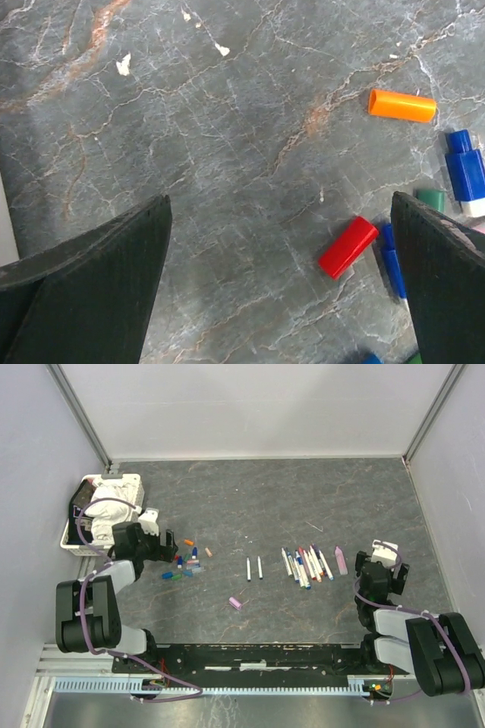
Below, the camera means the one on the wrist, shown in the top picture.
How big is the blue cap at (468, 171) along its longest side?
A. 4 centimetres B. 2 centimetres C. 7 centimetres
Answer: A
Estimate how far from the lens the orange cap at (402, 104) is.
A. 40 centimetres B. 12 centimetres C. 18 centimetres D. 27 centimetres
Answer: C
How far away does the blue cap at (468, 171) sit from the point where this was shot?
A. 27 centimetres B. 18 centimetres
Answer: B
